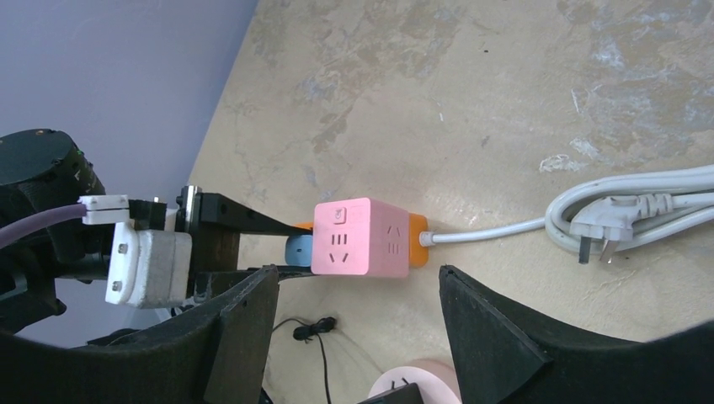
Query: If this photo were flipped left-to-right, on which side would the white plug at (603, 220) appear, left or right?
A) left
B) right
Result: A
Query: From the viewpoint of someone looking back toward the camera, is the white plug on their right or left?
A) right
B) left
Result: B
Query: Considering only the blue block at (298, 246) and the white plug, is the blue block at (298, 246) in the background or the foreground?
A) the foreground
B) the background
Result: B
